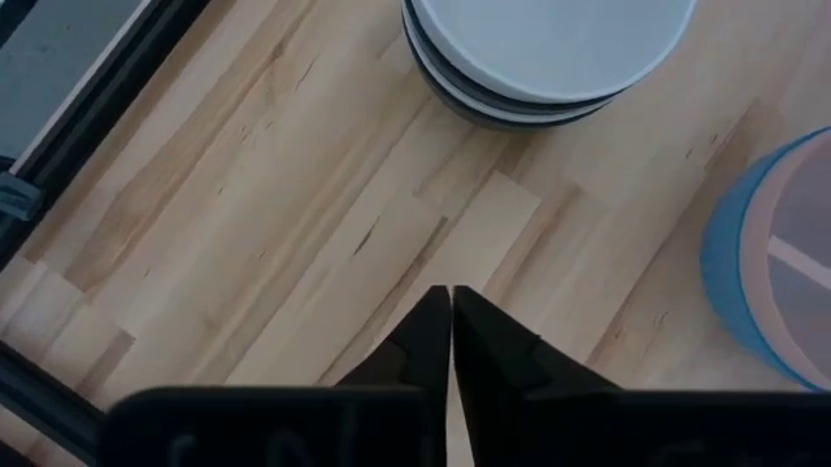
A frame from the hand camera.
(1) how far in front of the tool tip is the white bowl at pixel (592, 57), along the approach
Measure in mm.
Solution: Approximately 143 millimetres.
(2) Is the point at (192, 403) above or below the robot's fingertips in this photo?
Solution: In the photo, the point at (192, 403) is below the robot's fingertips.
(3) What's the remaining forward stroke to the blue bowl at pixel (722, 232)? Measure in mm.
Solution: Approximately 160 millimetres.
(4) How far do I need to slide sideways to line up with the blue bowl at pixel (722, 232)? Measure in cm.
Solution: 18.7 centimetres to the right or so.
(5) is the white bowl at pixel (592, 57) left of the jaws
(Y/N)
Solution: N
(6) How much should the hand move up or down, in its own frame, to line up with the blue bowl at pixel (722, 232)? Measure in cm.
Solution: The TCP, moving up or down in gripper coordinates to center on the blue bowl at pixel (722, 232), needs to go 3.4 centimetres down.
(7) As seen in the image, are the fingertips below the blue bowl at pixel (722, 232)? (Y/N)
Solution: Y.
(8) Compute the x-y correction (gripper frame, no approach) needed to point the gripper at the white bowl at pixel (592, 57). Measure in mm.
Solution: Move the gripper 81 millimetres to the right and 70 millimetres up.
